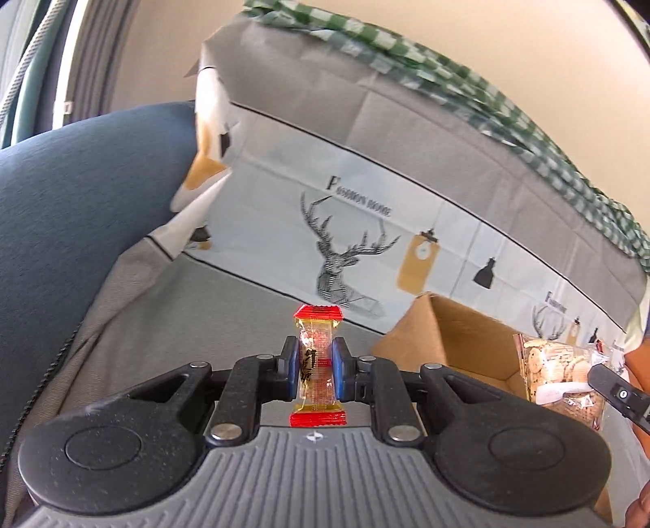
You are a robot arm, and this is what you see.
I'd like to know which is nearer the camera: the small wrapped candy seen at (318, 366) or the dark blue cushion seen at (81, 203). small wrapped candy
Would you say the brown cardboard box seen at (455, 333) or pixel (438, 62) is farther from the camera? pixel (438, 62)
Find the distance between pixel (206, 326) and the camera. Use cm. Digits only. 33.2
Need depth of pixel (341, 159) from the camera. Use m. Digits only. 0.511
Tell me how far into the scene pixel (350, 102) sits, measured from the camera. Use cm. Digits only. 47.6
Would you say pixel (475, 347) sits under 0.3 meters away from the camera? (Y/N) N
